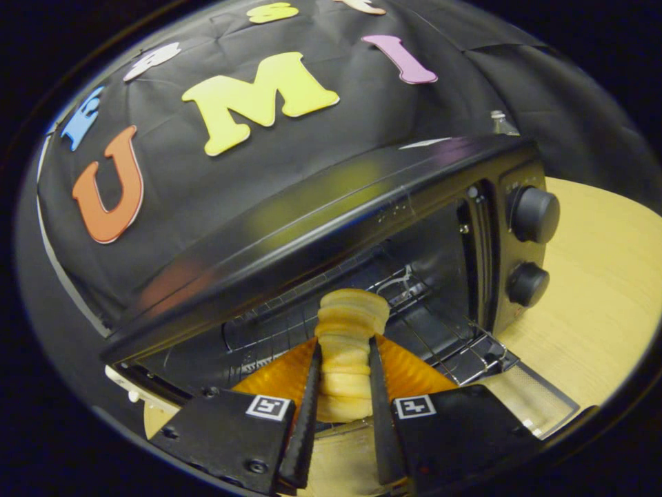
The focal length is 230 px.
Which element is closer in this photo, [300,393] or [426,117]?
[300,393]

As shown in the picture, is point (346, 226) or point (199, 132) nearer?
point (346, 226)

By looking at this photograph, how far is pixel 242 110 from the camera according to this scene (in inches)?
15.96

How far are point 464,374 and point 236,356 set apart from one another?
227 millimetres

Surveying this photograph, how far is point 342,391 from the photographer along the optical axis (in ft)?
0.324

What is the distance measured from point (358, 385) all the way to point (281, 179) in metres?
0.455

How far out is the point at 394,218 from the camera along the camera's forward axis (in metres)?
0.072

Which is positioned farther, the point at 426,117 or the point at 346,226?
the point at 426,117

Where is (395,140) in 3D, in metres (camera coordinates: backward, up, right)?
(-0.482, 0.308, 0.153)

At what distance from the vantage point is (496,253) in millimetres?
100

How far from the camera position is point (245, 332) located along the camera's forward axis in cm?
26.0

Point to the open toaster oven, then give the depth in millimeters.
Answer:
(341, 228), 69 millimeters

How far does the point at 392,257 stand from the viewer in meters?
0.262

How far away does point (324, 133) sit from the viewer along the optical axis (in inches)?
17.76

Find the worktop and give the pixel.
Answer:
(595, 290)

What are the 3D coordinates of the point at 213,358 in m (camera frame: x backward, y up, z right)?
(-0.174, -0.121, -0.118)

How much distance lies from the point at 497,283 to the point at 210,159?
0.550 m

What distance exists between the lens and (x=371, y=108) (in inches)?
17.75

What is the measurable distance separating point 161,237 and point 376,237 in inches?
21.87
